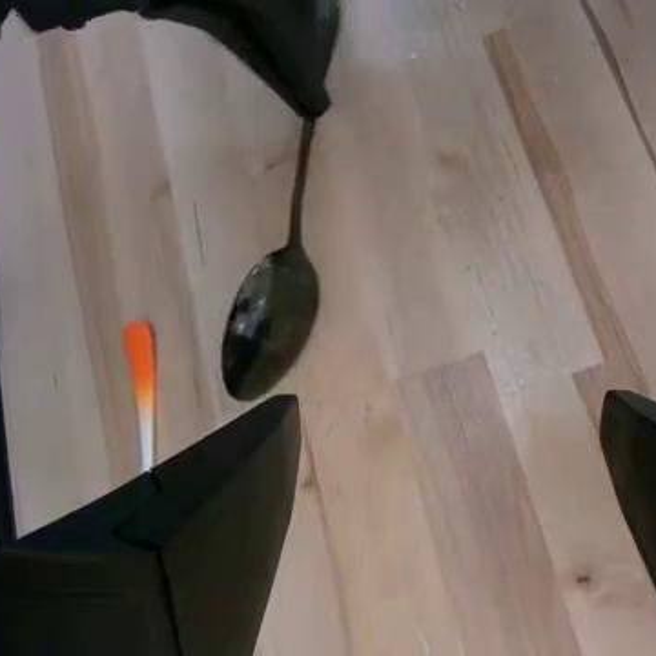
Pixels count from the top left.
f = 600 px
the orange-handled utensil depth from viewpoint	0.308 meters
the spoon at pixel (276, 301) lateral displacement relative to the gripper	Left 0.070 meters
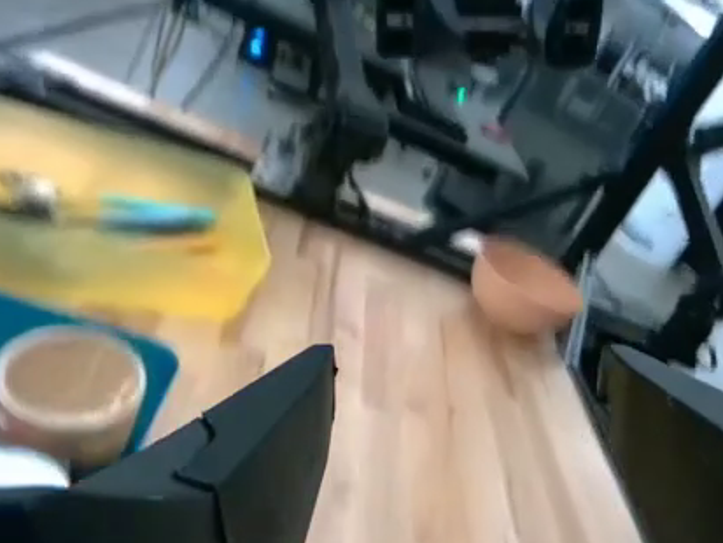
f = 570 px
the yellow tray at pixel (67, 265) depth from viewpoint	0.413 meters
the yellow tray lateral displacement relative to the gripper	Left 0.270 meters
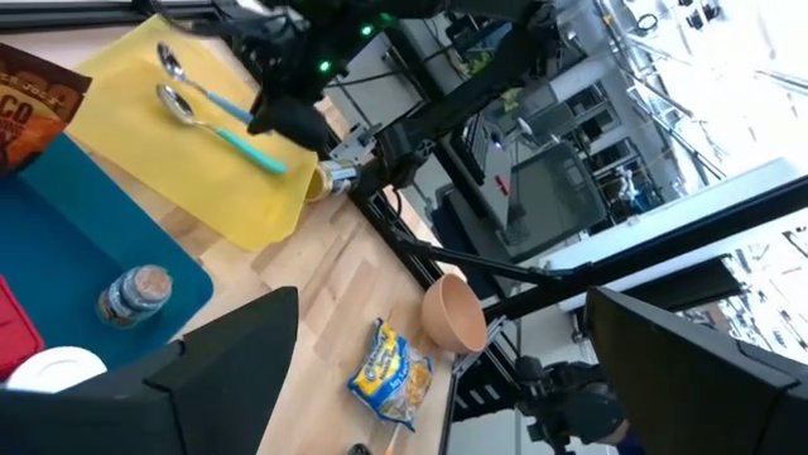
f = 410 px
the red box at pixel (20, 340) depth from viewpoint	0.237 meters
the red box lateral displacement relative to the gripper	Left 0.237 meters
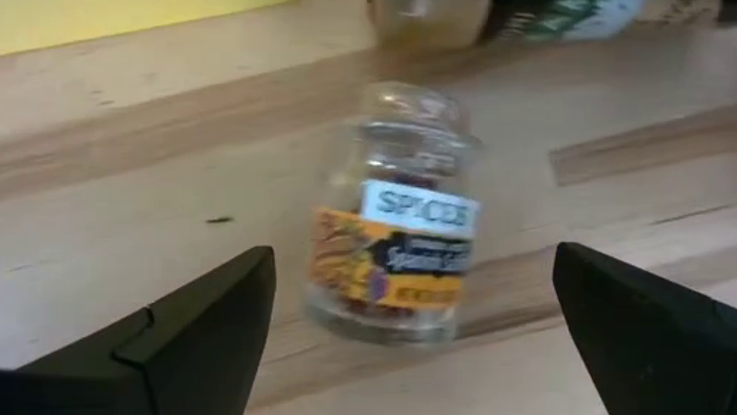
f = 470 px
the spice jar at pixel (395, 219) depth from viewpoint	0.108 meters
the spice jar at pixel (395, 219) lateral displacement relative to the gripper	Left 0.008 meters
